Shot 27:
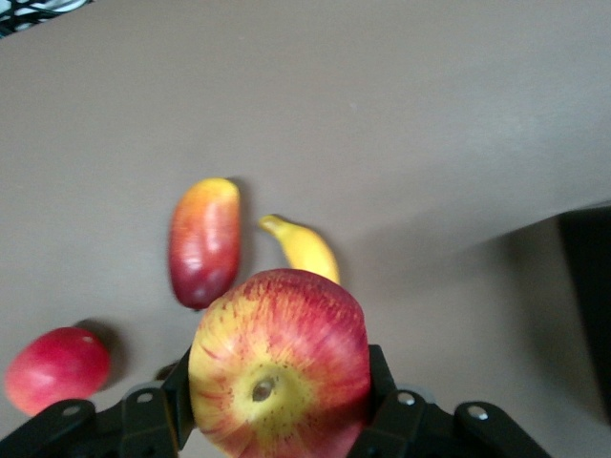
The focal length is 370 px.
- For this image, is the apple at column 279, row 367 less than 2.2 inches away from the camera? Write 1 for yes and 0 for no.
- 0
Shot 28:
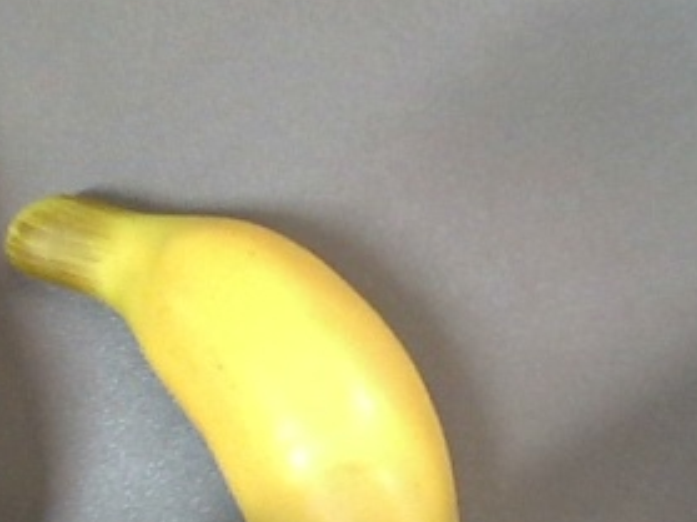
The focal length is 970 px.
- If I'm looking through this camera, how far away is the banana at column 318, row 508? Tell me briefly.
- Looks like 6.3 inches.
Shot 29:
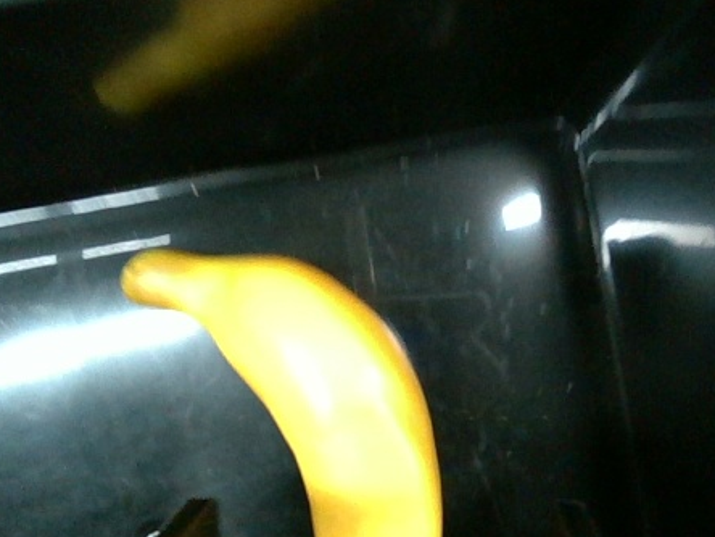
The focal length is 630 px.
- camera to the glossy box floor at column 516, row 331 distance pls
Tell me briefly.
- Around 7.3 inches.
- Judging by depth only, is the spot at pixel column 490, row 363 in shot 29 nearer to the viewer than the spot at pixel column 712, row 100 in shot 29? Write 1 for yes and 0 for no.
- 0
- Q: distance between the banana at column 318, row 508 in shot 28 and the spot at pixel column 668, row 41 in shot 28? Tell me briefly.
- About 4.3 inches, straight-line.
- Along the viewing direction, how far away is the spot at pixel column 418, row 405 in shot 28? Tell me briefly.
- Looks like 6.6 inches.
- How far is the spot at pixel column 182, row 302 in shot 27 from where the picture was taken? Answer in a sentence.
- Its depth is about 13.0 inches.
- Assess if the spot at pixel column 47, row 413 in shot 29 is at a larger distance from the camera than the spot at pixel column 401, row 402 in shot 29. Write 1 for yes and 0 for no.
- 1
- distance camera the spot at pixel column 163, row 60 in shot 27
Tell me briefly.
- 14.4 inches.
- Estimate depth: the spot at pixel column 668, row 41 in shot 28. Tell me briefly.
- 7.2 inches.
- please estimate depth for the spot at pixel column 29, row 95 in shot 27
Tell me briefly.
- Estimated at 14.8 inches.
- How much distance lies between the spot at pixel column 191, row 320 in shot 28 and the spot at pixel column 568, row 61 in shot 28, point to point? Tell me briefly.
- 3.4 inches
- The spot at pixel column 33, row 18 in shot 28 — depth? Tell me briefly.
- 8.1 inches from the camera.
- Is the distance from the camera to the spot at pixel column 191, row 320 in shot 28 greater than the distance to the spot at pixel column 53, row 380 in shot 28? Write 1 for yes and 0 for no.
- 0
